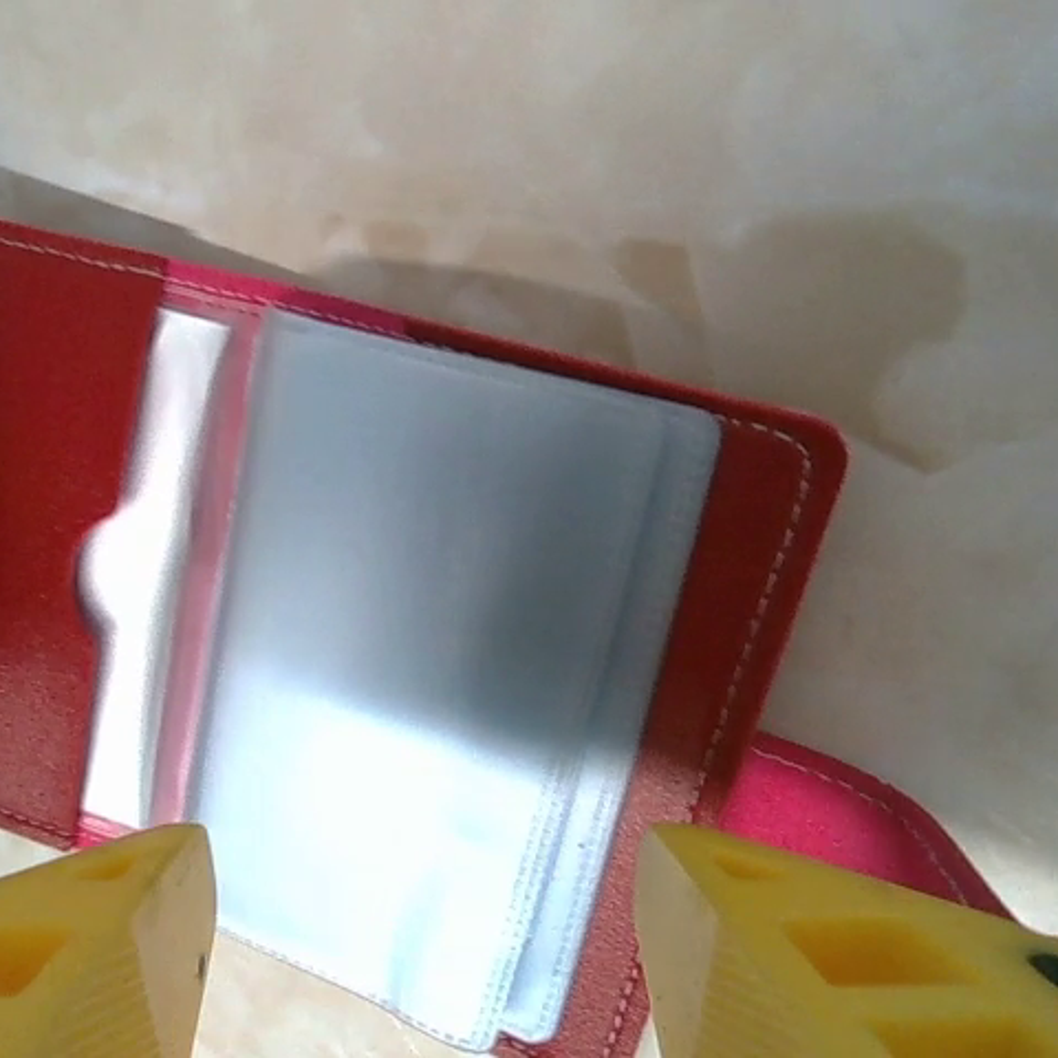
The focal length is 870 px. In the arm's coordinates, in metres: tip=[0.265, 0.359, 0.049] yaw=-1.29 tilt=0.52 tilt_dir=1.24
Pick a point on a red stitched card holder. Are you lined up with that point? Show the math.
Red stitched card holder: pixel (1, 340)
Spot straight below the gripper: (512, 765)
Gap right in the picture ≈ -0.084 m
Gap up in the picture ≈ 0.060 m
Picture right, in the arm's axes = (cos(yaw), sin(yaw)) = (cos(-1.29), sin(-1.29)) = (0.277, -0.961)
Picture up, in the arm's axes = (-sin(yaw), cos(yaw)) = (0.961, 0.277)
Move = gap right × picture right + gap up × picture up = -0.084 × (0.277, -0.961) + 0.060 × (0.961, 0.277) = (0.034, 0.097) m
Target = tip + move = (0.265, 0.359) + (0.034, 0.097) = (0.299, 0.456) m
Distance to move = √(0.034² + 0.097²) = 0.103 m
Lined up (within 0.02 m)? 0.103 ≥ 0.02, so no
